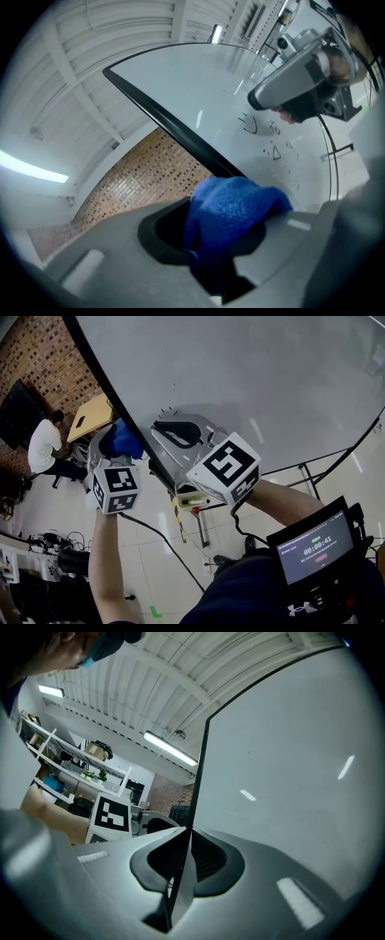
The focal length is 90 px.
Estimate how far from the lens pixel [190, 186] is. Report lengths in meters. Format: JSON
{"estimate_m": 1.42}
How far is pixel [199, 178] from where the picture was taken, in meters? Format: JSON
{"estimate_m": 1.50}
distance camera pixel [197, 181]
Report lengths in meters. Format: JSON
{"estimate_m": 1.48}
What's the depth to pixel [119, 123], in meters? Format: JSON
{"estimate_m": 1.29}
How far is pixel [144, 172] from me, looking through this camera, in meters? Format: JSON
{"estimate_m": 1.32}
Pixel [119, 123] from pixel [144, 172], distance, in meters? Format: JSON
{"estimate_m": 0.99}
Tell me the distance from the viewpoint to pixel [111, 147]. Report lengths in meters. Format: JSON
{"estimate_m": 1.29}
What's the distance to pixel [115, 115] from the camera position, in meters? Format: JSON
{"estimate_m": 1.14}
